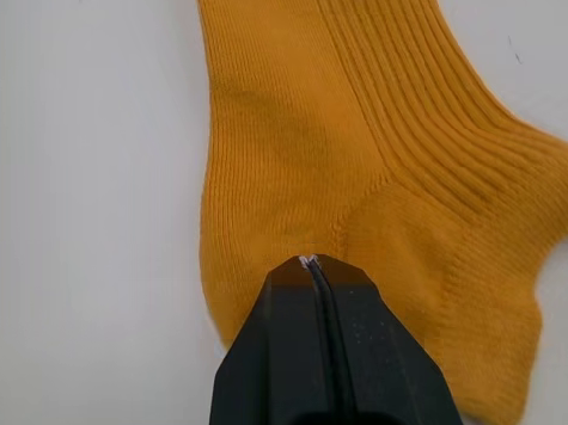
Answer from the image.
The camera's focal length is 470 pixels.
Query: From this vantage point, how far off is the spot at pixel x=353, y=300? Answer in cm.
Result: 7.4
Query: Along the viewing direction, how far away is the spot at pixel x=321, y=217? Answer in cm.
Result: 10.6
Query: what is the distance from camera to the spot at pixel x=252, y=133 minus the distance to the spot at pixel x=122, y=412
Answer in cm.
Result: 2.7
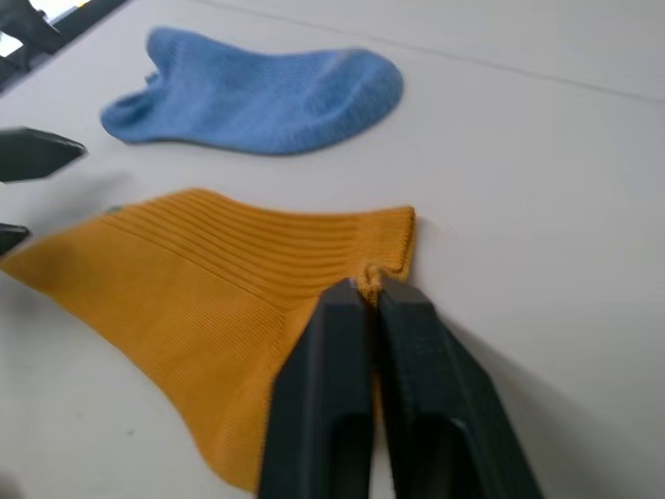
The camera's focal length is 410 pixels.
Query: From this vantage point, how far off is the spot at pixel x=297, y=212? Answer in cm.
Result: 16.6
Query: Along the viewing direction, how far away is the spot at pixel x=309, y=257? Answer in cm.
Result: 14.3
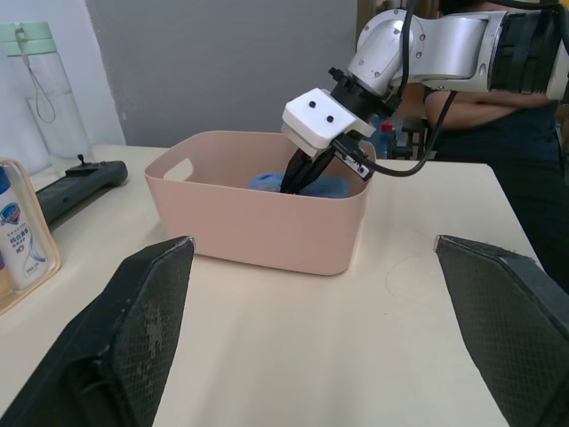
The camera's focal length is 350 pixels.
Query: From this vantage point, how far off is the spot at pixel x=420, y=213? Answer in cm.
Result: 44.6
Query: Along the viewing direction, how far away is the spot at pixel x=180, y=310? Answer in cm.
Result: 8.8
